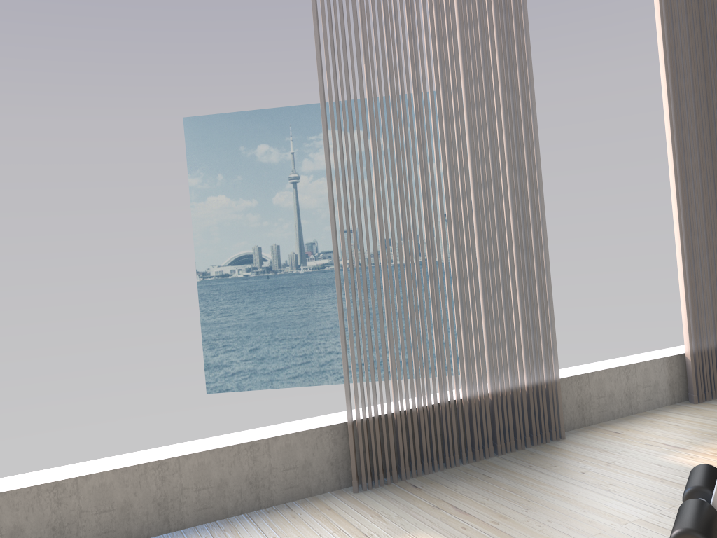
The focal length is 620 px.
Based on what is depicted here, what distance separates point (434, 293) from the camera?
263 cm

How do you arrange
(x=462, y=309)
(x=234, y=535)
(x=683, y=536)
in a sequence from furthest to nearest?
(x=462, y=309) > (x=234, y=535) > (x=683, y=536)

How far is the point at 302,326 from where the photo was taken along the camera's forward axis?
32.5 meters

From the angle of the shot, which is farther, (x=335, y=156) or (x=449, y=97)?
(x=449, y=97)

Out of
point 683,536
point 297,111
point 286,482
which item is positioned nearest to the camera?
point 683,536

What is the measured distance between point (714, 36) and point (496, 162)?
5.80ft

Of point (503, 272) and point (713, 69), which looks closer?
point (503, 272)

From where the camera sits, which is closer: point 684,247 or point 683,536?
point 683,536

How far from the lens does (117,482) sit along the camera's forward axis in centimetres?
213

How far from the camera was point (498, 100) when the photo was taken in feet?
9.26

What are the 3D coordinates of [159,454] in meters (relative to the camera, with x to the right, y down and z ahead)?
(-0.72, 0.68, 2.26)

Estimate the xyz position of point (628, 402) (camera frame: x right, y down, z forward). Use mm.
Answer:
(1397, 690, 3214)

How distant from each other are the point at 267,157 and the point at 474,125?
3076 centimetres

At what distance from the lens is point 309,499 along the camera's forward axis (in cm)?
241

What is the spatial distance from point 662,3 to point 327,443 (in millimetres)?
2880

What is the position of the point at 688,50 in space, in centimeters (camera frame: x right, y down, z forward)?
(183, -121, 344)

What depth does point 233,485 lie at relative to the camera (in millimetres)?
2302

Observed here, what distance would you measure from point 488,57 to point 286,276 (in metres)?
30.1

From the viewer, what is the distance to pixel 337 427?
249 cm

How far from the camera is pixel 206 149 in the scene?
32848mm

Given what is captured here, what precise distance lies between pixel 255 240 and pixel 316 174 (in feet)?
15.4

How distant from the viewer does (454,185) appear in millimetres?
2695

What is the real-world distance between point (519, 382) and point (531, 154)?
1066 millimetres
